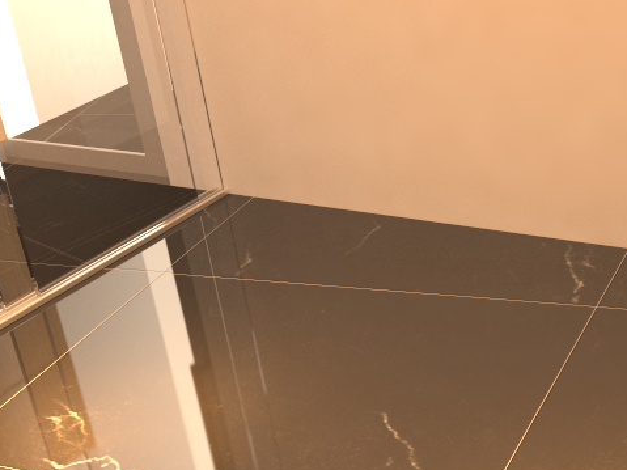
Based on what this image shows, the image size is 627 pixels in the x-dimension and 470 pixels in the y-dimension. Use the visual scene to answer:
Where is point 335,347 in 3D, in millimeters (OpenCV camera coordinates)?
(57, 289, 2969)

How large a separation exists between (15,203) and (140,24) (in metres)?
0.73

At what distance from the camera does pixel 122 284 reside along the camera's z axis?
354cm

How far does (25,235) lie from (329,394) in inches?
46.7

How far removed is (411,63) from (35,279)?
50.7 inches

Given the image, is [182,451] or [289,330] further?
[289,330]

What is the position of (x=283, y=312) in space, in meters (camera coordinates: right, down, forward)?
(-0.08, 0.21, 3.20)

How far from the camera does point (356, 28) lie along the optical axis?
11.4ft

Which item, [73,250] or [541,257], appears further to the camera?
[73,250]

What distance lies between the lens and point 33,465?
8.78ft

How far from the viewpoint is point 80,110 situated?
3.55 m

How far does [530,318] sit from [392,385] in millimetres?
432

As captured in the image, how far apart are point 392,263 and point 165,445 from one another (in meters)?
0.99

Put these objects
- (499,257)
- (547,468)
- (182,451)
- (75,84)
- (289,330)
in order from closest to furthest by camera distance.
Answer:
(547,468)
(182,451)
(289,330)
(499,257)
(75,84)

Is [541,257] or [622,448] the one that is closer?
[622,448]

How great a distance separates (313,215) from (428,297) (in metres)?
0.77

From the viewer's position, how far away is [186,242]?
3.76 meters

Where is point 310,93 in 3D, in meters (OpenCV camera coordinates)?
(-0.01, -0.44, 3.69)

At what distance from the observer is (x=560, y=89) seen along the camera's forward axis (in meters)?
3.15

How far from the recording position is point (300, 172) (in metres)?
3.86

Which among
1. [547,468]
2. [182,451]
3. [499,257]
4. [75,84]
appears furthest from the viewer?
[75,84]

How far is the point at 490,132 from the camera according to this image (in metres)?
3.34

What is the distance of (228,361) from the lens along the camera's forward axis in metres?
2.99
